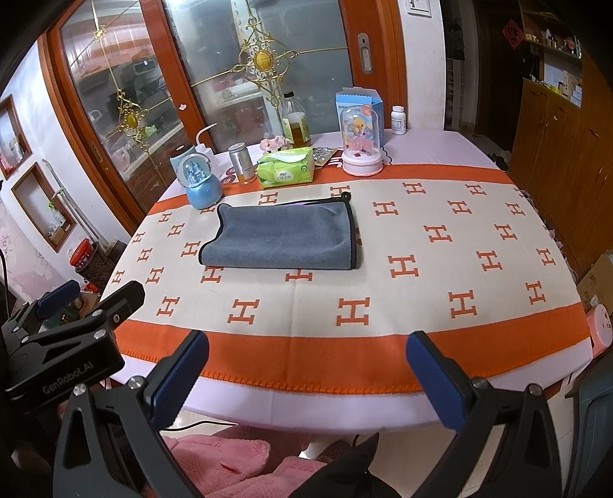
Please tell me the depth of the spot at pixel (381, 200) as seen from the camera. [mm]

473 mm

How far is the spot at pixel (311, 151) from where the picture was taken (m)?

0.56 m

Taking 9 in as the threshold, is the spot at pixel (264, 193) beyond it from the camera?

yep

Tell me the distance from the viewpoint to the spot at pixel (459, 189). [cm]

46 cm

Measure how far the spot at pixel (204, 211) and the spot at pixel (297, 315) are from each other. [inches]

16 in

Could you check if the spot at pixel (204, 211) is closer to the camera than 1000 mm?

yep

